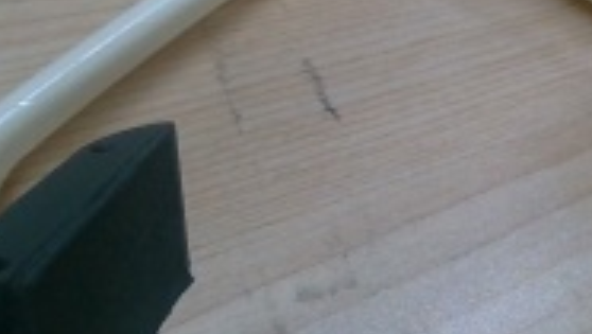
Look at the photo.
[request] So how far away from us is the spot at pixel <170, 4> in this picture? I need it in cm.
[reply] 17.0 cm.
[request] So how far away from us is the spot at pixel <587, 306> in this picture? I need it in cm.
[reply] 13.8 cm.
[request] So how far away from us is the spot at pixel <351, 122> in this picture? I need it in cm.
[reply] 16.3 cm.
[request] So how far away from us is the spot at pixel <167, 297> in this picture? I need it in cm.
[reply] 9.7 cm.
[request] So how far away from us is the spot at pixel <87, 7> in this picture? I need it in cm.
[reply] 18.3 cm.
